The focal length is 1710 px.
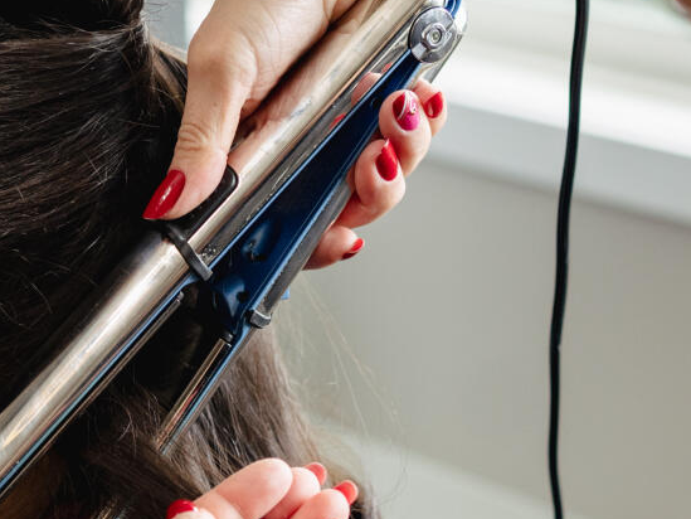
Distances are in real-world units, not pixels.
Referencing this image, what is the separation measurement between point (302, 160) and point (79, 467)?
241 mm

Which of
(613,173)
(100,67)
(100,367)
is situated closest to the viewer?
(100,367)

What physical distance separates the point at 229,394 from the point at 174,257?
0.76ft

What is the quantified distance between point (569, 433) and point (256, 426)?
107cm

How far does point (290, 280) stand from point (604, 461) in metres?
1.19

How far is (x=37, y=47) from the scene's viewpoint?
0.98m

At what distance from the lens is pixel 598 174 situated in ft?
6.52

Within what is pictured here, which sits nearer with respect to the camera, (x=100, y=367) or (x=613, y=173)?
(x=100, y=367)

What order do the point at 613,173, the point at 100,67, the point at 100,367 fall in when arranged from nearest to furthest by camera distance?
the point at 100,367 → the point at 100,67 → the point at 613,173

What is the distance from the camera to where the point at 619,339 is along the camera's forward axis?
2017mm

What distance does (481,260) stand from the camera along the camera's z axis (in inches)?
86.8

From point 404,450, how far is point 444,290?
25 centimetres

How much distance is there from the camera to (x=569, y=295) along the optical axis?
6.74 feet

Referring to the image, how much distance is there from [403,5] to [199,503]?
0.29 meters

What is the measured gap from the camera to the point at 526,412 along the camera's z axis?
2183 mm

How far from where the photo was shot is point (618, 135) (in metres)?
2.00

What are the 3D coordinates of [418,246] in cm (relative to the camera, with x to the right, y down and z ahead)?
(9, -2, 227)

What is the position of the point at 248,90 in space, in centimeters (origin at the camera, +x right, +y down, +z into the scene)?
(-5, -9, 93)

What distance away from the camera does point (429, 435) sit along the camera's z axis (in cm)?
232

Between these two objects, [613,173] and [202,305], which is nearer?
[202,305]

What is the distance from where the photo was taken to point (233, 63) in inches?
36.3

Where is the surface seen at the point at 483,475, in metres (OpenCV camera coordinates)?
(0.18, 0.28, 2.26)
